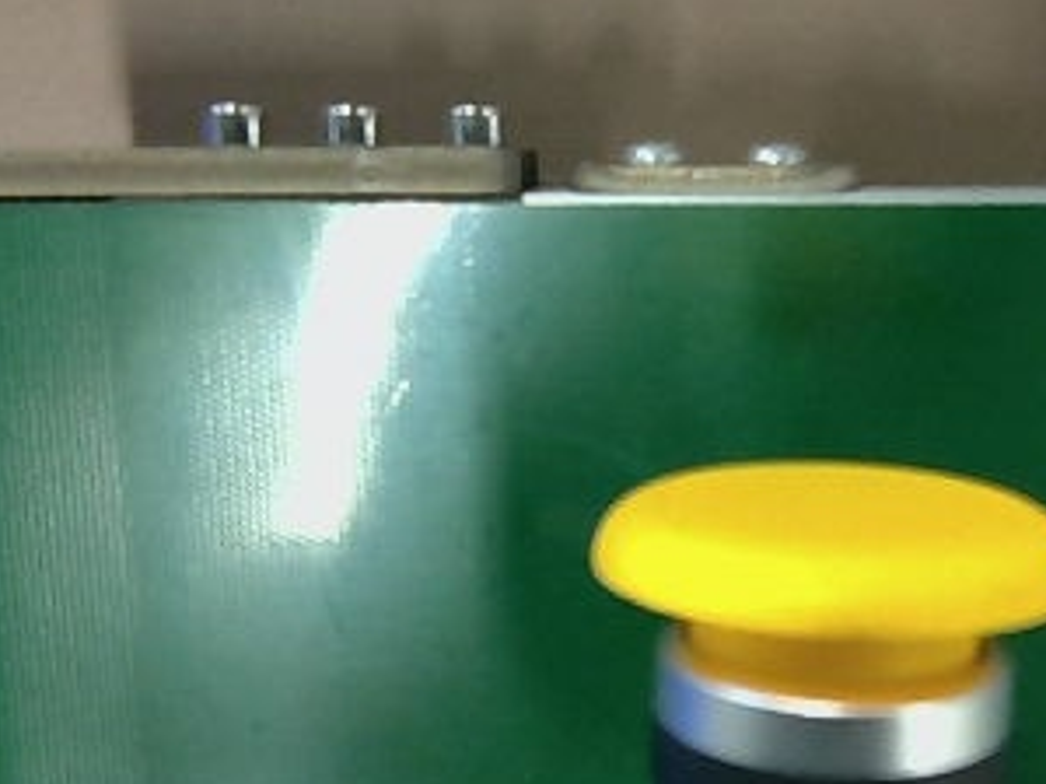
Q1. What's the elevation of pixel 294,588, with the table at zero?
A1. 68 mm.

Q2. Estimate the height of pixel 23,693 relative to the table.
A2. 68 mm.

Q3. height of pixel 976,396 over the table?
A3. 68 mm.

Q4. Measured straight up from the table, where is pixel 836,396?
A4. 68 mm.

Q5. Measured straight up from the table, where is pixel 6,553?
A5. 68 mm.

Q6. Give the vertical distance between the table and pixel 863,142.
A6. 0 mm.

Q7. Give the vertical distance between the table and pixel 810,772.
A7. 133 mm.

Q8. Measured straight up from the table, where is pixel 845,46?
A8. 0 mm.

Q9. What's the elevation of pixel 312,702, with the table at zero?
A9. 68 mm.

